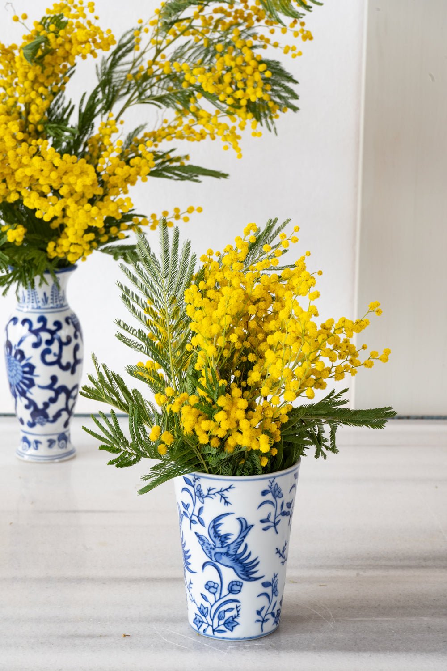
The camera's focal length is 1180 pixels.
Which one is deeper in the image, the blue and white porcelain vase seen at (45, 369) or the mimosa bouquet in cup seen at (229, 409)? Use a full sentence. Of the mimosa bouquet in cup seen at (229, 409) and the blue and white porcelain vase seen at (45, 369), the one sitting further away is the blue and white porcelain vase.
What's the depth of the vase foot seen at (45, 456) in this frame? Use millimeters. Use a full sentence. The distance from the camera to the vase foot seen at (45, 456) comes out to 1016mm.
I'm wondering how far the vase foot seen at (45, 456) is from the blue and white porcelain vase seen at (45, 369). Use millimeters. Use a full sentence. The distance separating the blue and white porcelain vase seen at (45, 369) and the vase foot seen at (45, 456) is roughly 80mm.
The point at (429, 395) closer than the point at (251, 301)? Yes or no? no
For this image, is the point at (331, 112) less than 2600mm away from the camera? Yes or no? yes
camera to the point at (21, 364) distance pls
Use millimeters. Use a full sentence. The z-distance from the camera to the point at (21, 364) is 994mm.
